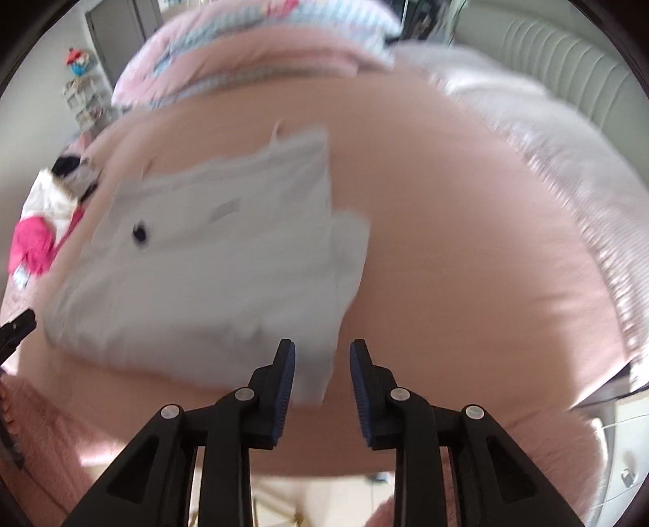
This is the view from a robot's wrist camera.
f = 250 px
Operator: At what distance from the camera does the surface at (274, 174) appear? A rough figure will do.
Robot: 27 centimetres.
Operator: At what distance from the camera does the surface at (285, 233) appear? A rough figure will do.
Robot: 23 centimetres.
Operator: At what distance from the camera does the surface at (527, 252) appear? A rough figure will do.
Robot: 19 centimetres.
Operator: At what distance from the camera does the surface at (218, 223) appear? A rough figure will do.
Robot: 24 centimetres.
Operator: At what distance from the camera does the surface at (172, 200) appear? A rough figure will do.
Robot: 27 centimetres.
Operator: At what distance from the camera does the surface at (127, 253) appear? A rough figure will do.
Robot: 23 centimetres.
